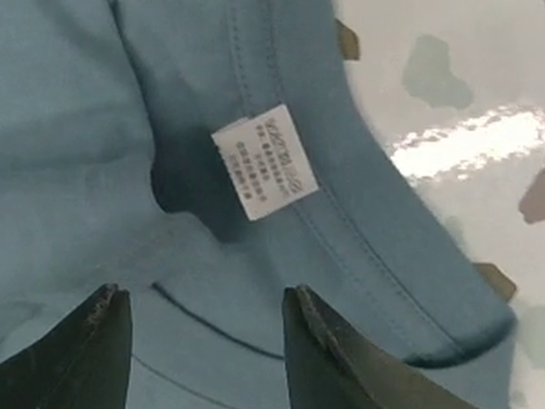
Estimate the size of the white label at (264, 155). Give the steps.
Actual size ≈ 2.5 cm
Edges: (248, 118), (286, 205)
Size in pixels = √((286 - 248)² + (205 - 118)²) = 95 px
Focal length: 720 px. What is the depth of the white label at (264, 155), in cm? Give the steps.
Depth = focal length · actual size / size in pixels = 720 · 2.5 / 95 = 18.9 cm
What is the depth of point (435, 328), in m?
0.206
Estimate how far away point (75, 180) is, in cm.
20.7
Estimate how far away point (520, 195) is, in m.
0.193
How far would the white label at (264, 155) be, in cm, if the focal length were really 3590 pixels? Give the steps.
Depth = focal length · actual size / size in pixels = 3590 · 2.5 / 95 = 94.5 cm
